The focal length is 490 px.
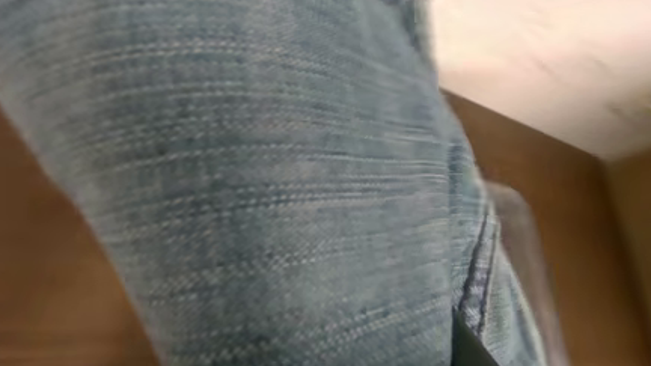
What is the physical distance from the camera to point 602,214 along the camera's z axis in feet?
3.198

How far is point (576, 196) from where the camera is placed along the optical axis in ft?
3.062

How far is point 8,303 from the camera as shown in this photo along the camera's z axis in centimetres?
37.0

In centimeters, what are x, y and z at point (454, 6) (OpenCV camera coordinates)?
(16.8, -23.0, 61.2)

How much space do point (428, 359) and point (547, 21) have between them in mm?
687

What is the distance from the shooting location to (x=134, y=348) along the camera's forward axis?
405mm

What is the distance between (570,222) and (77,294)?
2.655 ft

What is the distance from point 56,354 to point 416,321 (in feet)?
1.258

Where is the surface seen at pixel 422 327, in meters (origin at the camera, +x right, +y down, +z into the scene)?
(0.014, 0.020, 0.068)

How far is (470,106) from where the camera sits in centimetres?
82.4

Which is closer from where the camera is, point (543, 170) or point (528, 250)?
point (528, 250)

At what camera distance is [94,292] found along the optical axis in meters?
0.403

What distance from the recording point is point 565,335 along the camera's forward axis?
0.747 metres

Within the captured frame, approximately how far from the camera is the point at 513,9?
61.6cm

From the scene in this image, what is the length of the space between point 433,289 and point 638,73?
2.814 ft

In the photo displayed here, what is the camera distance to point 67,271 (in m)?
0.397

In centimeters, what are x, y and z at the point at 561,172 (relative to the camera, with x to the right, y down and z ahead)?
(46.9, -2.0, 93.6)

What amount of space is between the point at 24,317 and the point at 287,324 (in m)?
0.386

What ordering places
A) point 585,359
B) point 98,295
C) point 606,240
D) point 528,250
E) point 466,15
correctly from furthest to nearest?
point 606,240, point 585,359, point 466,15, point 528,250, point 98,295

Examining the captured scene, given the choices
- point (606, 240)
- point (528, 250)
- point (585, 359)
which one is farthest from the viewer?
point (606, 240)

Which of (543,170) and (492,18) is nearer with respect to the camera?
(492,18)

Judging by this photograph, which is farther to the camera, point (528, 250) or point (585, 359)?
point (585, 359)

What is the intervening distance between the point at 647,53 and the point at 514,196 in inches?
14.69
